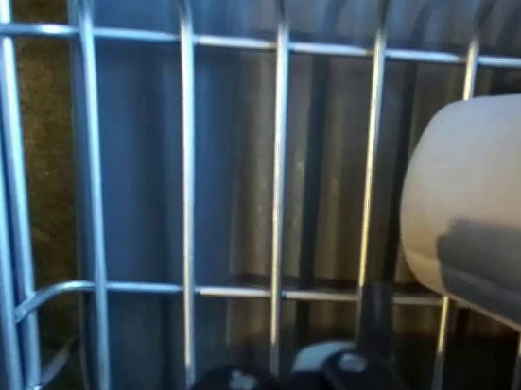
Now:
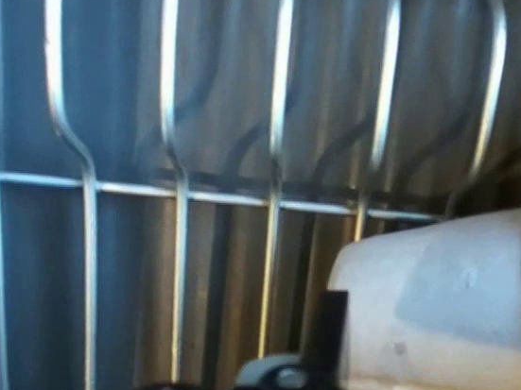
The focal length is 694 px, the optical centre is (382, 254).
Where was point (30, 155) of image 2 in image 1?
[125, 6]
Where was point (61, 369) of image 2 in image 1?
[159, 247]
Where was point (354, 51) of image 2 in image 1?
out of view
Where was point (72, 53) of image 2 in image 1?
out of view
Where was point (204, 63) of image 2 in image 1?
out of view
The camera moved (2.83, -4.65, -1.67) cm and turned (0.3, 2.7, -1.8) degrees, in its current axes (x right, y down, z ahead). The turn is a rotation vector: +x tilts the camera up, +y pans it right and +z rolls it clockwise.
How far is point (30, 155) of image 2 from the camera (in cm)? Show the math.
Same point in image 1: (125, 6)
Lens distortion: small
Corrected for the turn = (125, 6) rotated by (-0.3, -2.7, 1.8) degrees = (96, -3)
Disparity in y = -3 - 155 = -158 px
Pixels from centre = -3 - 254 = -257 px
Depth = (focal length * move down - pixels from centre * move ahead) / disparity = (694 * (-4.65) - (-257) * (-1.67)) / (-158) = (-3227.1 - 429.19) / (-158) = -3656.29 / (-158) = 23.1 cm
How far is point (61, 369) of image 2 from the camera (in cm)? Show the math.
Same point in image 1: (159, 247)
Lens distortion: small
Corrected for the turn = (159, 247) rotated by (-0.3, -2.7, 1.8) degrees = (123, 243)
Disparity in y = 243 - 369 = -126 px
Pixels from centre = 243 - 254 = -11 px
Depth = (focal length * move down - pixels from centre * move ahead) / disparity = (694 * (-4.65) - (-11) * (-1.67)) / (-126) = (-3227.1 - 18.37) / (-126) = -3245.47 / (-126) = 25.8 cm
